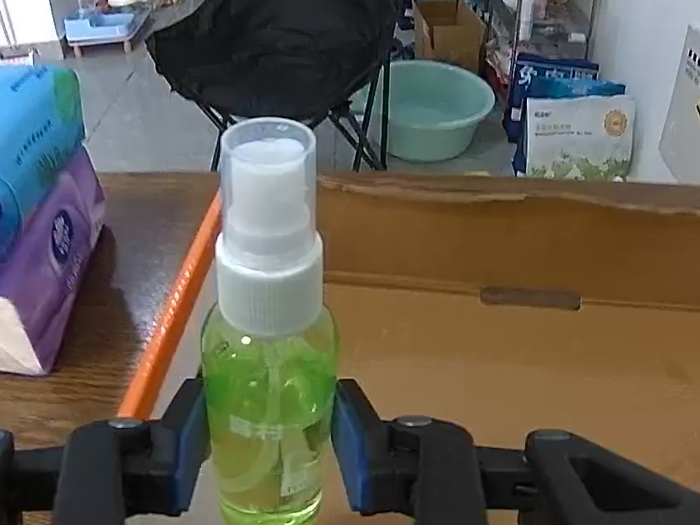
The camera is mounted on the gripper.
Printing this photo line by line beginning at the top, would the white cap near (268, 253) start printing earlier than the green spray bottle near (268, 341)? yes
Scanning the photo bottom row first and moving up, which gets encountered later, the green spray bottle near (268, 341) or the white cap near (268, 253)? the white cap
